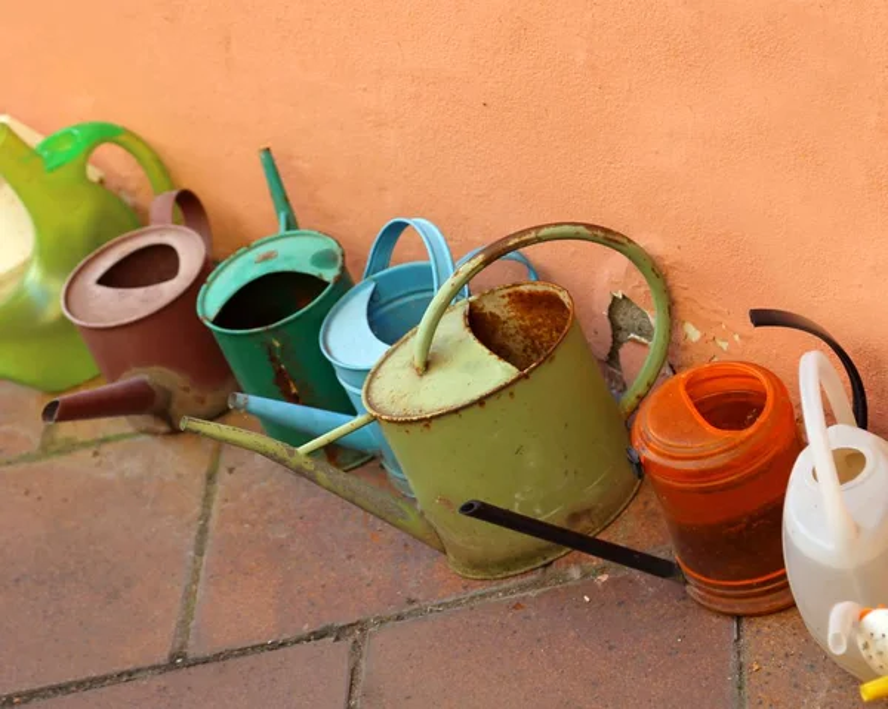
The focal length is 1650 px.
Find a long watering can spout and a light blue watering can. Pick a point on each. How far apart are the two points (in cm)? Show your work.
Long watering can spout: at (324, 478), depth ≈ 159.5 cm
Light blue watering can: at (373, 336), depth ≈ 169.5 cm
Difference in the image plane ≈ 14.5 cm
Depth difference = 169.5 − 159.5 = 10.0 cm
Total distance = √(difference in the image plane² + depth difference²) = √(14.5² + 10.0²) = 17.6 cm
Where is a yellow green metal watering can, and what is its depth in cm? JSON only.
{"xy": [496, 415], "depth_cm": 151.5}
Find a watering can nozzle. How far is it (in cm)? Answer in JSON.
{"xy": [572, 539], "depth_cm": 144.5}
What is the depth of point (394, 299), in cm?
179.0
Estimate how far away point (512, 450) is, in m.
1.54
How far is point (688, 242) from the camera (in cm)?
156.6
